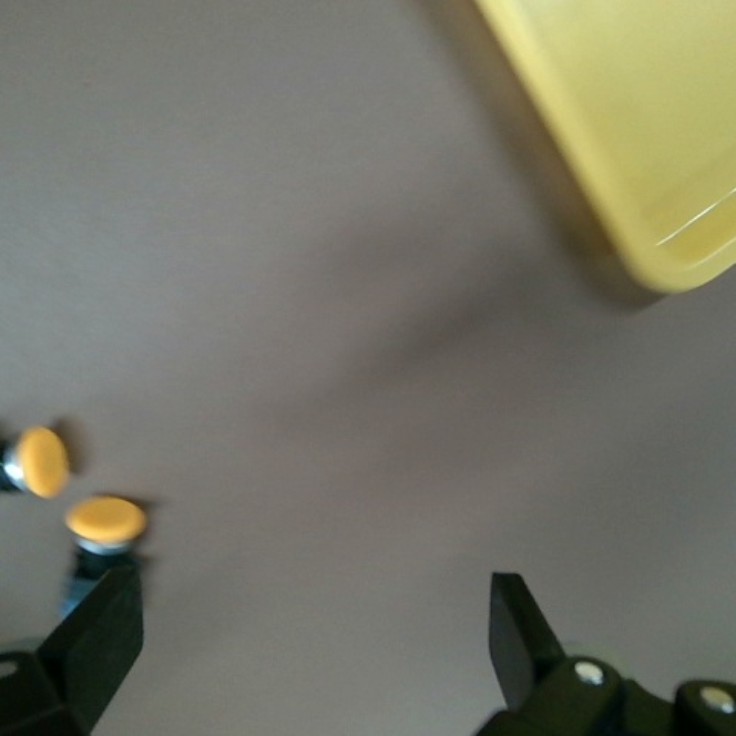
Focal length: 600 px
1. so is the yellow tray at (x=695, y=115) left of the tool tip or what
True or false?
False
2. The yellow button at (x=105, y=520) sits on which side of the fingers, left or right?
left
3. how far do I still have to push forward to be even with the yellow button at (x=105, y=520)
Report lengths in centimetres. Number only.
17.0
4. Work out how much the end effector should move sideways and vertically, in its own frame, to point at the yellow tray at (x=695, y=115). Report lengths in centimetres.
right 20.7 / up 18.5
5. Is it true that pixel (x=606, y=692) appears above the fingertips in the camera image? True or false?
False
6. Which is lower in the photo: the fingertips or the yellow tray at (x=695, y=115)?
The fingertips
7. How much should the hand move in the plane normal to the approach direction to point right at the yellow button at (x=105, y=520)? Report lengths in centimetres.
left 13.3 / down 4.6
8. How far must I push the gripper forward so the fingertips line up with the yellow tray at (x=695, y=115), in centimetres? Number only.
19.7
